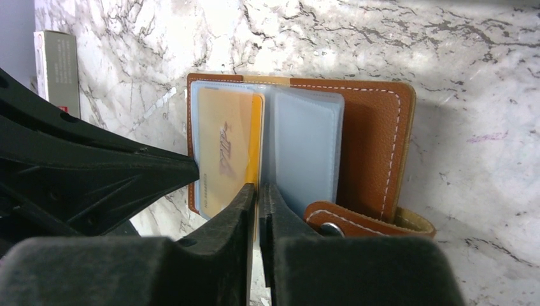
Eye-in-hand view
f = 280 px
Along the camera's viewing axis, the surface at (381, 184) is 105 mm out.
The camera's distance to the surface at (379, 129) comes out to 102 mm.
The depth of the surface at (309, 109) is 112 mm.
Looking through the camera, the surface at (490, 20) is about 90 mm away.
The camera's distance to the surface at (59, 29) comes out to 397 mm.
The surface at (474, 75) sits 95 mm from the camera.
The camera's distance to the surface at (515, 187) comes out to 91 mm.
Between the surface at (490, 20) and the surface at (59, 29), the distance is 509 mm.
